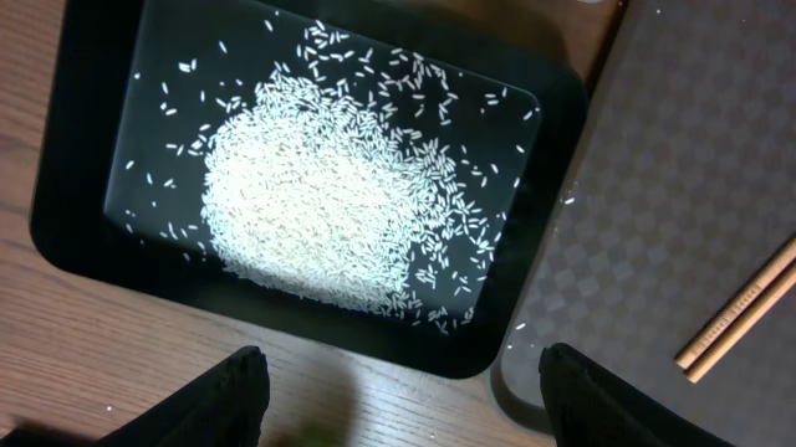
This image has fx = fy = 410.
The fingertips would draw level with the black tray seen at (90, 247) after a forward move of 14.1 centimeters.
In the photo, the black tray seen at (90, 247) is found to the left of the gripper.
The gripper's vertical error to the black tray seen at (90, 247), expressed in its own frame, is 4.8 centimeters down.
